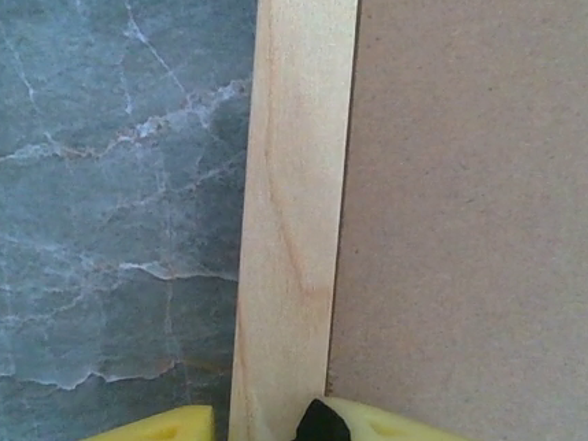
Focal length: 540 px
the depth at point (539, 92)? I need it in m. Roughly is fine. Point (539, 92) sits about 0.10 meters away.
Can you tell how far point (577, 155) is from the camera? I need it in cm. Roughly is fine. Roughly 10 centimeters.
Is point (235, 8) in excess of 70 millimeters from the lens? yes
